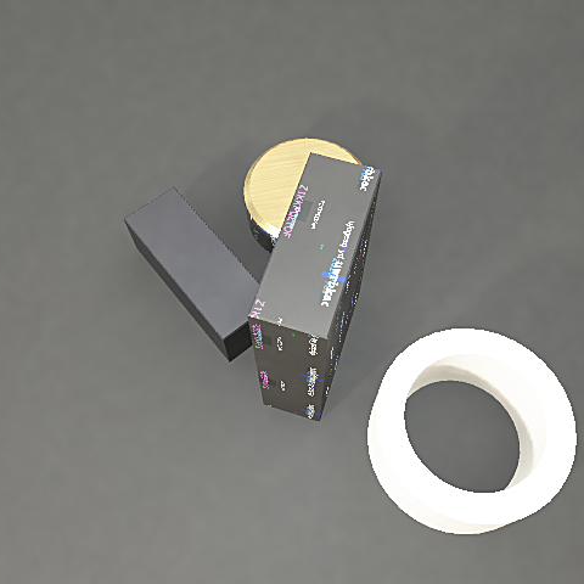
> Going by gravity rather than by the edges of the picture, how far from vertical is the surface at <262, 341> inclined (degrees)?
around 0 degrees
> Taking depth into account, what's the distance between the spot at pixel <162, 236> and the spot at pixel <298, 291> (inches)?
around 6.2 inches
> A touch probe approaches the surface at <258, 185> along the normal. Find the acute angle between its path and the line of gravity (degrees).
around 0 degrees
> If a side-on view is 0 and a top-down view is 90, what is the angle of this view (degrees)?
around 64 degrees
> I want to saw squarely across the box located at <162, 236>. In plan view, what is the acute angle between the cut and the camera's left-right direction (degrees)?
around 38 degrees
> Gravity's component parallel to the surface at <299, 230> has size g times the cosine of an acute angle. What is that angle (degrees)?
around 90 degrees
